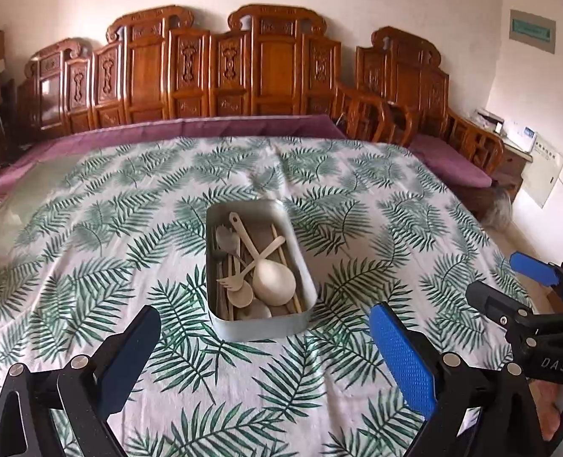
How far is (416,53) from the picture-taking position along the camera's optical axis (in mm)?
1179

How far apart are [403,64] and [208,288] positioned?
1.643m

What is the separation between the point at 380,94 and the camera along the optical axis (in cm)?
130.6

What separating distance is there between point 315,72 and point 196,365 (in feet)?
4.653

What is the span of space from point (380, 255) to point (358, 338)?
167mm

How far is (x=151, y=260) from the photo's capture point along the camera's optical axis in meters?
0.362

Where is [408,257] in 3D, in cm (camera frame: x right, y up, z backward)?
(22.4, -5.0, -41.8)

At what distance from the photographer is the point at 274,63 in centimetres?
117.1

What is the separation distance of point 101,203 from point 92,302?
0.265 metres

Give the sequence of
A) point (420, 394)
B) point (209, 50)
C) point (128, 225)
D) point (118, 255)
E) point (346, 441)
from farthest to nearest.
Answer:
point (209, 50), point (128, 225), point (118, 255), point (346, 441), point (420, 394)

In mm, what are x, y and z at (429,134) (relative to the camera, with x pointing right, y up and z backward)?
(986, 618, -1436)

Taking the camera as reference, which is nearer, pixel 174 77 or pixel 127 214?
pixel 127 214

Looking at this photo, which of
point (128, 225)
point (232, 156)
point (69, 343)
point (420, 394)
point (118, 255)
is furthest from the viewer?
point (232, 156)

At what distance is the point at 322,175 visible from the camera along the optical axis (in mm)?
600

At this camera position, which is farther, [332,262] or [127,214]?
[127,214]

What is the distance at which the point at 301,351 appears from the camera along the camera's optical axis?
0.283m

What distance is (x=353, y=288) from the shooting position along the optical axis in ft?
1.179

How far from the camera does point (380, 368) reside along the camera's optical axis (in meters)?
0.267

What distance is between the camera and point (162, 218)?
0.439 meters

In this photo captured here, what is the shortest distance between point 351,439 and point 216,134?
1105 mm

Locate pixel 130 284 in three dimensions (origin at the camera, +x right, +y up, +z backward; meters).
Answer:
(-0.217, -0.081, -0.322)

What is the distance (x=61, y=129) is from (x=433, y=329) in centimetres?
190.2
